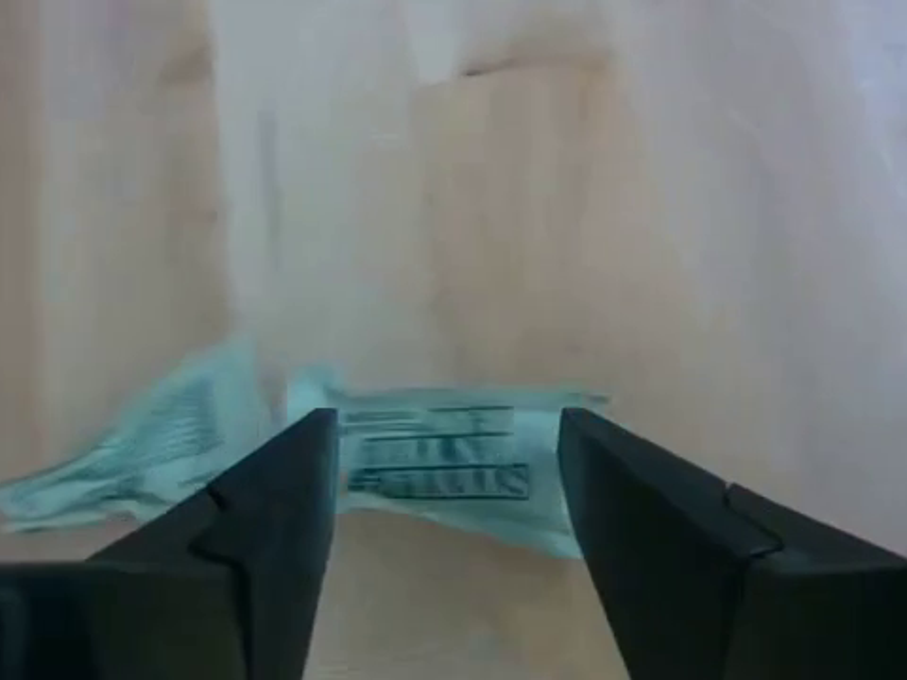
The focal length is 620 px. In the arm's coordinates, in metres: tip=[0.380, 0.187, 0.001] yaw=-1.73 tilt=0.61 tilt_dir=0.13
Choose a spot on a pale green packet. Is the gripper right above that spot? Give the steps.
Pale green packet: at (448, 450)
Where the gripper would land: (467, 443)
Error right in the picture ≈ -0.004 m
Error up in the picture ≈ -0.002 m
Picture right, in the arm's axes = (cos(yaw), sin(yaw)) = (cos(-1.73), sin(-1.73)) = (-0.159, -0.987)
Picture up, in the arm's axes = (-sin(yaw), cos(yaw)) = (0.987, -0.159)
Move = error right * picture right + error up * picture up = -0.004 * (-0.159, -0.987) + (-0.002) * (0.987, -0.159) = (-0.001, 0.004) m
Target = tip + move = (0.380, 0.187) + (-0.001, 0.004) = (0.379, 0.191) m
Length of the move = sqrt((-0.001)^2 + 0.004^2) = 0.004 m
Lined up (within 0.02 m)? 0.004 < 0.02, so yes
